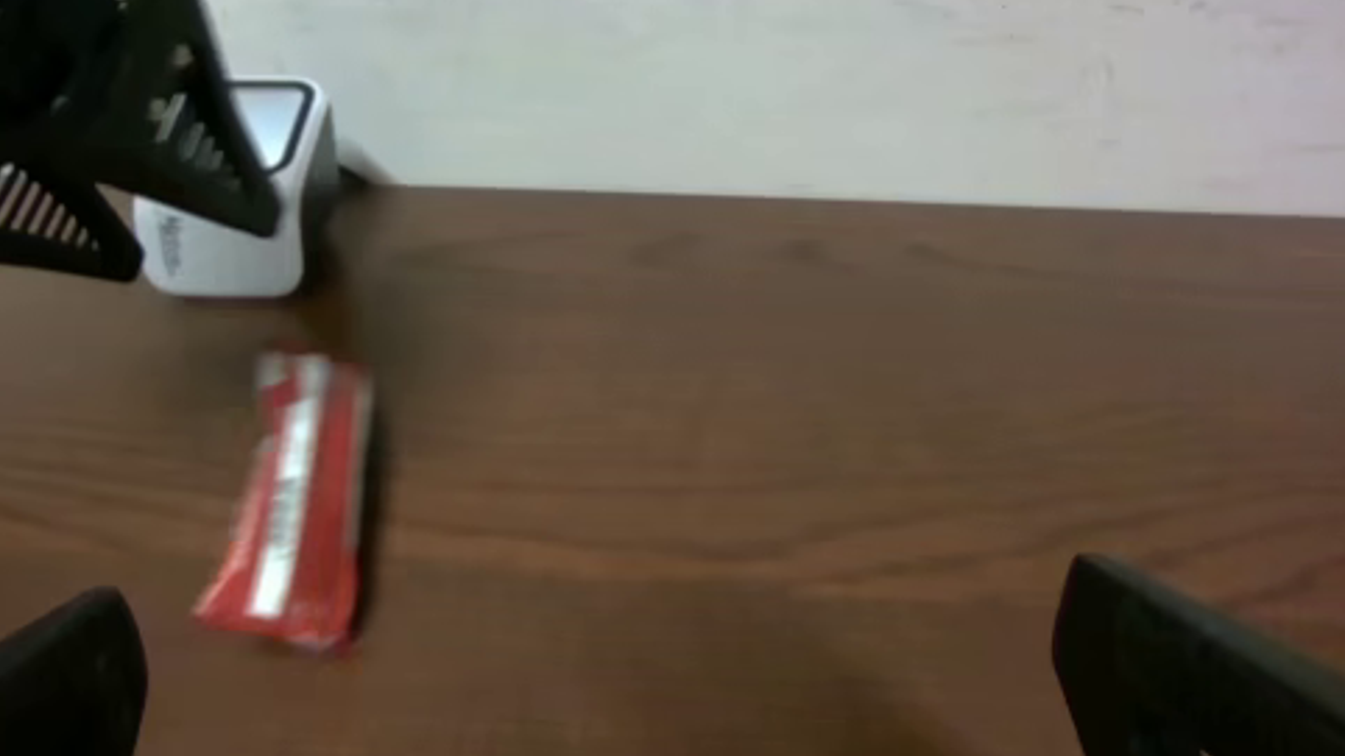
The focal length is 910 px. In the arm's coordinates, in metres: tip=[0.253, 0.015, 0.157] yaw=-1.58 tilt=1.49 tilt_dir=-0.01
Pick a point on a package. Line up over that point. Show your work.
Package: at (286, 584)
Spot straight below the gripper: below the image
Gap right in the image ~ -0.093 m
Gap up in the image ~ 0.143 m
Image right, in the arm's axes = (cos(yaw), sin(yaw)) = (cos(-1.58), sin(-1.58)) = (-0.009, -1.000)
Image up, in the arm's axes = (-sin(yaw), cos(yaw)) = (1.000, -0.009)
Move = gap right * image right + gap up * image up = -0.093 * (-0.009, -1.000) + 0.143 * (1.000, -0.009) = (0.144, 0.092) m
Goal = tip + move = (0.253, 0.015) + (0.144, 0.092) = (0.397, 0.107) m
Length of the move = sqrt(0.144**2 + 0.092**2) = 0.171 m
Lined up to begin with (within 0.02 m)? 0.171 >= 0.02, so no
